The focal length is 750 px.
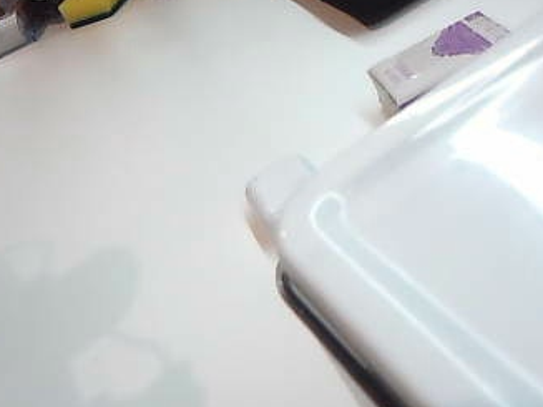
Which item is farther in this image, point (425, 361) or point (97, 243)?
point (97, 243)

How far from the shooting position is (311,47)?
1.922 ft

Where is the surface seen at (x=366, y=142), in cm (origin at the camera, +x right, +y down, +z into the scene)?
(1.9, -1.2, 14.9)

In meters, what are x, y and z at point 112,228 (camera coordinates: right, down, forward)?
(-0.108, 0.017, 0.507)

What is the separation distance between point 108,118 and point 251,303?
32.7cm

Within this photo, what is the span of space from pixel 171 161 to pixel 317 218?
0.41 meters

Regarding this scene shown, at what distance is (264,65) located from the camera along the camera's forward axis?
599 mm

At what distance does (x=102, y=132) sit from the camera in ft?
2.10

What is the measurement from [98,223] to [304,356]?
9.09 inches

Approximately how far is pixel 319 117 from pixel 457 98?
0.35 metres

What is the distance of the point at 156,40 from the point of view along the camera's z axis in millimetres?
755

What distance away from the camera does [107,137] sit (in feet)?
2.06

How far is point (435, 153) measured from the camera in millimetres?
137

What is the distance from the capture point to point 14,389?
0.42 meters

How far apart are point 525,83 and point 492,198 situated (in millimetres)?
30

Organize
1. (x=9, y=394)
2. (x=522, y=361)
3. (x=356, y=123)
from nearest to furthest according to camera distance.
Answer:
1. (x=522, y=361)
2. (x=9, y=394)
3. (x=356, y=123)

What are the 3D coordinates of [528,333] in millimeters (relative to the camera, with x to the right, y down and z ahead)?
(33, 17, 99)

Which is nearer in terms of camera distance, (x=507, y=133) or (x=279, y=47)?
(x=507, y=133)

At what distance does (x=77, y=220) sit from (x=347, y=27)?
0.25m

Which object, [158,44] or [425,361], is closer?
[425,361]

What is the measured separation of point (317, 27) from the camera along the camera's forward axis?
23.89 inches

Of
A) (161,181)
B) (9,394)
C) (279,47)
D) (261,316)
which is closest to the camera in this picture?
(261,316)

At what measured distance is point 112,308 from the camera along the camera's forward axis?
1.426 feet
